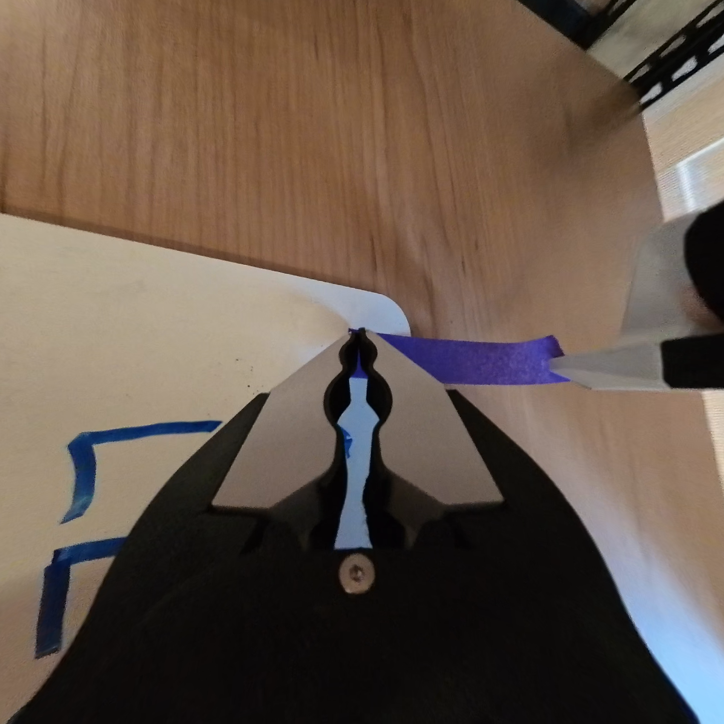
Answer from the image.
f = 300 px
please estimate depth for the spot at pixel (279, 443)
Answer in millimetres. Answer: Close to 79 millimetres.
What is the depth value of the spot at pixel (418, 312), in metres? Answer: I'd estimate 0.181 metres.
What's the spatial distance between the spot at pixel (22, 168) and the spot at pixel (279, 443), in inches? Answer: I get 5.5 inches.
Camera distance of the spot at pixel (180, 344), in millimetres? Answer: It's about 122 millimetres away.
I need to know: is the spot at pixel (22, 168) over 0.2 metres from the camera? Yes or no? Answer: no
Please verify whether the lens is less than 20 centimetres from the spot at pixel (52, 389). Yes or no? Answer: yes
